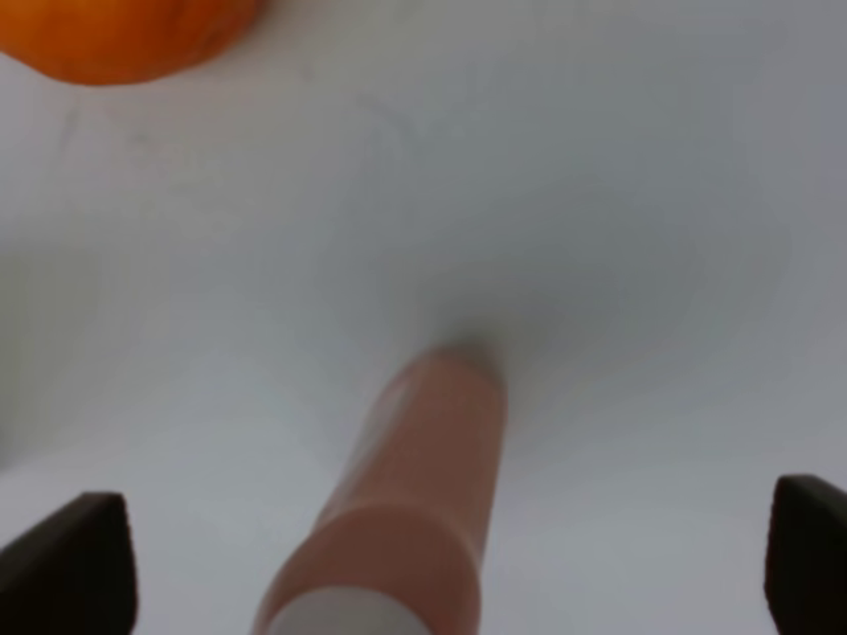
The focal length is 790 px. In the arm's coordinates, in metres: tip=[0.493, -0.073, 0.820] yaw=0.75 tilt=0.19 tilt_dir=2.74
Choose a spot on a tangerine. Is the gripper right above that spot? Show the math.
Tangerine: pixel (118, 32)
Spot straight below the gripper: (464, 366)
Gap right in the image ≈ -0.064 m
Gap up in the image ≈ 0.078 m
Image right, in the arm's axes = (cos(yaw), sin(yaw)) = (cos(0.75), sin(0.75)) = (0.732, 0.682)
Image up, in the arm's axes = (-sin(yaw), cos(yaw)) = (-0.682, 0.732)
Move = gap right × image right + gap up × image up = -0.064 × (0.732, 0.682) + 0.078 × (-0.682, 0.732) = (-0.100, 0.013) m
Target = tip + move = (0.493, -0.073) + (-0.100, 0.013) = (0.393, -0.060) m
Distance to move = √((-0.100)² + 0.013²) = 0.101 m
Lined up (within 0.02 m)? 0.101 ≥ 0.02, so no
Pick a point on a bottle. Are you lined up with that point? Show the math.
Bottle: pixel (412, 491)
Spot straight below the gripper: (464, 366)
Gap right in the image ≈ -0.008 m
Gap up in the image ≈ -0.007 m
Image right, in the arm's axes = (cos(yaw), sin(yaw)) = (cos(0.75), sin(0.75)) = (0.732, 0.682)
Image up, in the arm's axes = (-sin(yaw), cos(yaw)) = (-0.682, 0.732)
Move = gap right × image right + gap up × image up = -0.008 × (0.732, 0.682) + (-0.007) × (-0.682, 0.732) = (-0.001, -0.011) m
Target = tip + move = (0.493, -0.073) + (-0.001, -0.011) = (0.492, -0.084) m
Distance to move = √((-0.001)² + (-0.011)²) = 0.011 m
Lined up (within 0.02 m)? 0.011 < 0.02, so yes
